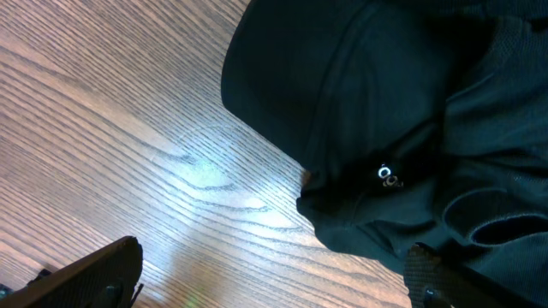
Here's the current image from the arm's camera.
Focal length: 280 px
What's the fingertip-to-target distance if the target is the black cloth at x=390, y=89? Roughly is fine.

12 cm.

